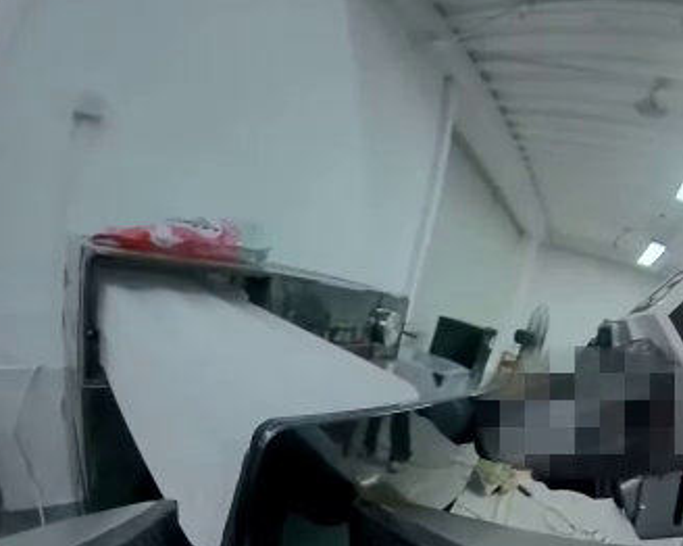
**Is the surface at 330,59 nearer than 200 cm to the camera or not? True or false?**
true

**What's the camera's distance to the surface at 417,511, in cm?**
I'd estimate 7.2 cm.

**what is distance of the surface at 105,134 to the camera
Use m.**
About 0.768 m from the camera.

